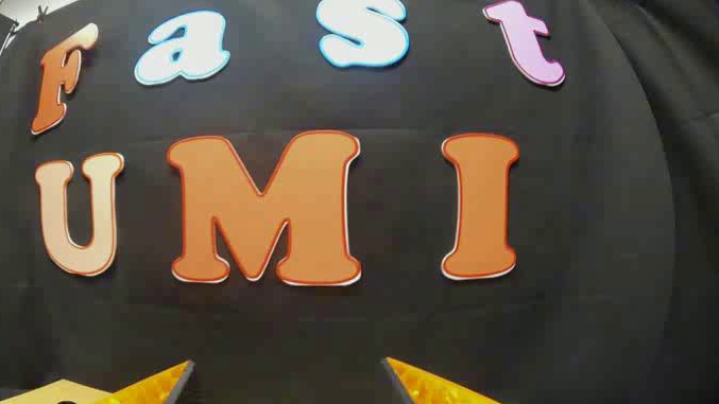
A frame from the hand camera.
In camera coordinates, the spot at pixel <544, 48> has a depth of 61 cm.
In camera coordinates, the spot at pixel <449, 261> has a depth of 59 cm.
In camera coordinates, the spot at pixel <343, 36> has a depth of 57 cm.
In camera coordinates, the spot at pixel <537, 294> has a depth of 63 cm.
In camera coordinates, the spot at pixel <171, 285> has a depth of 54 cm.
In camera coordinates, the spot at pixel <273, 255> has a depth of 55 cm.
